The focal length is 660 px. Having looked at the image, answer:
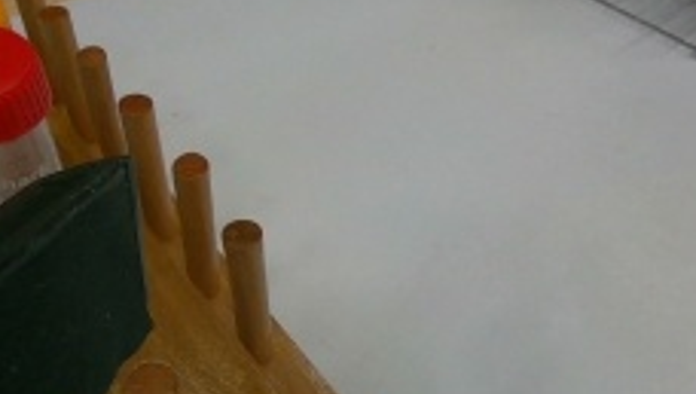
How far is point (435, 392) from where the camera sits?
0.731ft

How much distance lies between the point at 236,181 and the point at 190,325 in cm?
14.5

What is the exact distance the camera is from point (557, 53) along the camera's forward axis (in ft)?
1.155

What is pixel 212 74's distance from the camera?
326 mm

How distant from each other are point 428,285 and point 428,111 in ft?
0.324

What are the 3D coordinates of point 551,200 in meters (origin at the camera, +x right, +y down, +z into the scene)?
(0.088, 0.001, 0.281)

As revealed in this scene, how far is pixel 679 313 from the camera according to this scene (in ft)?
0.806

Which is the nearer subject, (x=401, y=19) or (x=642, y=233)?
(x=642, y=233)

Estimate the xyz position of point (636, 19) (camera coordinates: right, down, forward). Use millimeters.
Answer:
(171, -105, 374)

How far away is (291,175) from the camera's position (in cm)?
28.5

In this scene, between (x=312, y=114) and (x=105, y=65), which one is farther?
(x=312, y=114)

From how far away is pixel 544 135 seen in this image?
30.9cm

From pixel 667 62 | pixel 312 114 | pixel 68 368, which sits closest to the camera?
pixel 68 368

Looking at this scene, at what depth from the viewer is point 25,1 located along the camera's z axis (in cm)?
24.7

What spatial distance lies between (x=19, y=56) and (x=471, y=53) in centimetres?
26.3

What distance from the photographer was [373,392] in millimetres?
222

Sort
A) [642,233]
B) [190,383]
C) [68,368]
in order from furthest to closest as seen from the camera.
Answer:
[642,233], [190,383], [68,368]

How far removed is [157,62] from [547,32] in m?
0.212

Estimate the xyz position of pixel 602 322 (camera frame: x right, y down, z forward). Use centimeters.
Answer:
(9.5, 4.7, 24.3)

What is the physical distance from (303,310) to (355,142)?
8.9 cm

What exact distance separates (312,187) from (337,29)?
0.116 meters

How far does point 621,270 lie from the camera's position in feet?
0.848

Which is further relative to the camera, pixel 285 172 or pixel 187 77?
pixel 187 77
